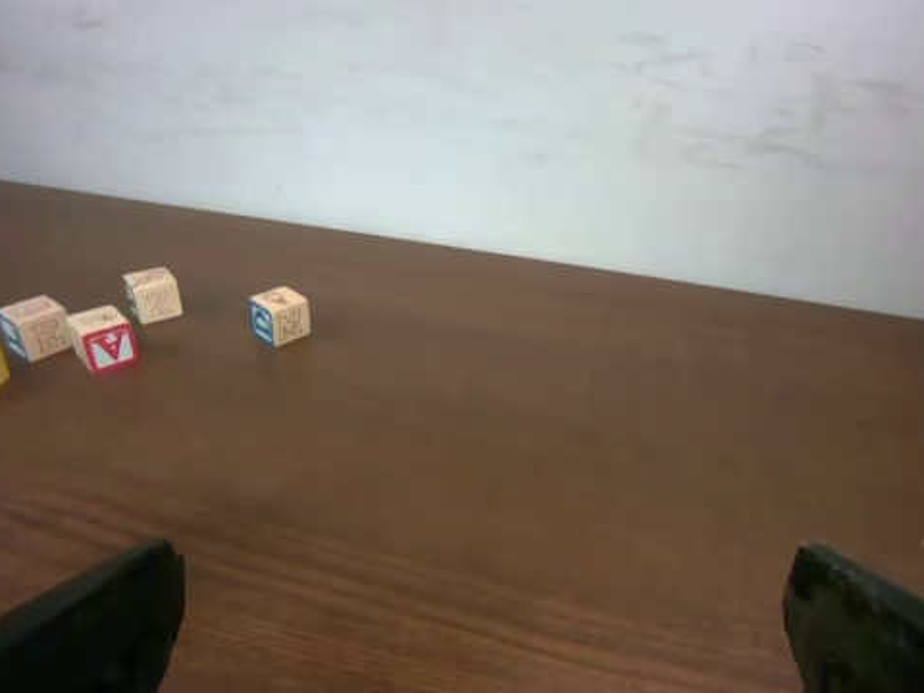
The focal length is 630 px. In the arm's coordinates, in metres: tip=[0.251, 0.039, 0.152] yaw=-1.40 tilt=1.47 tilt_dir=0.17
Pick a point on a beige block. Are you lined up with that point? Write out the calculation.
Beige block: at (151, 285)
Spot straight below the gripper: below the picture
Offset right in the picture: about -0.237 m
Offset up in the picture: about 0.346 m
Picture right, in the arm's axes = (cos(yaw), sin(yaw)) = (cos(-1.40), sin(-1.40)) = (0.170, -0.985)
Picture up, in the arm's axes = (-sin(yaw), cos(yaw)) = (0.985, 0.170)
Move = offset right * picture right + offset up * picture up = -0.237 * (0.170, -0.985) + 0.346 * (0.985, 0.170) = (0.301, 0.292) m
Goal = tip + move = (0.251, 0.039) + (0.301, 0.292) = (0.552, 0.331) m
Distance to move = sqrt(0.301^2 + 0.292^2) = 0.419 m
Lined up (within 0.02 m)? 0.419 >= 0.02, so no
